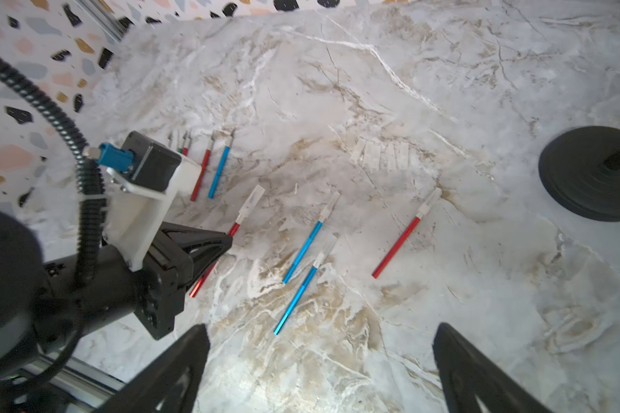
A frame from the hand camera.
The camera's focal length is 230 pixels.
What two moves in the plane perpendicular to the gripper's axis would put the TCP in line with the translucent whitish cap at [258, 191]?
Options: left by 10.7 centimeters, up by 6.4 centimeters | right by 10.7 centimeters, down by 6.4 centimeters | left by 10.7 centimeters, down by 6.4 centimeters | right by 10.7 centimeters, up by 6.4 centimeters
left by 10.7 centimeters, down by 6.4 centimeters
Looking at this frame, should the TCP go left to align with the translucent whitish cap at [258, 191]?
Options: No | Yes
Yes
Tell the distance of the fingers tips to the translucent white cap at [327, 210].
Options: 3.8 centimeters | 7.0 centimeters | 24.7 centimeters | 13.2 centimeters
24.7 centimeters
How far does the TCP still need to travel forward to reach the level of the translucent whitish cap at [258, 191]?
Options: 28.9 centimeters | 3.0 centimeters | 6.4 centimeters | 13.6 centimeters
28.9 centimeters
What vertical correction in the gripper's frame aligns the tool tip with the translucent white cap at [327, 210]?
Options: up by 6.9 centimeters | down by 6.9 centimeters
down by 6.9 centimeters
